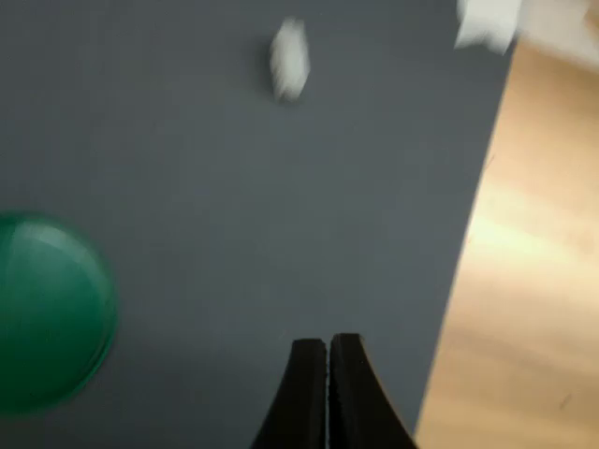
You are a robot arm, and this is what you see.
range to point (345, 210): 294 mm
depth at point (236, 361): 282 mm
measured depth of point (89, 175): 270 mm
